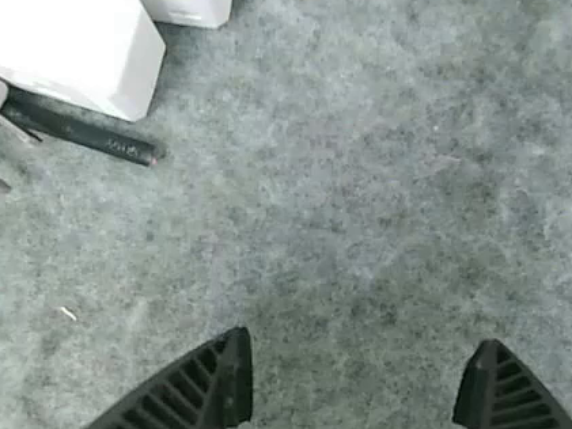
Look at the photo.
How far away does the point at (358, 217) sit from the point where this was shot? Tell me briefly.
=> Looks like 141 millimeters.
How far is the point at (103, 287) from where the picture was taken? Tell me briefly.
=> Looks like 139 millimeters.
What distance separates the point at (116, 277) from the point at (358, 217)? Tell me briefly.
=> I get 57 millimeters.
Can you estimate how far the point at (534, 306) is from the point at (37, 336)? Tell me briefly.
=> About 112 millimeters.
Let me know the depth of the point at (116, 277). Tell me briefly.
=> Estimated at 140 millimeters.
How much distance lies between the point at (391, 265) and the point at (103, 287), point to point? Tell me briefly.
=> They're about 66 millimeters apart.
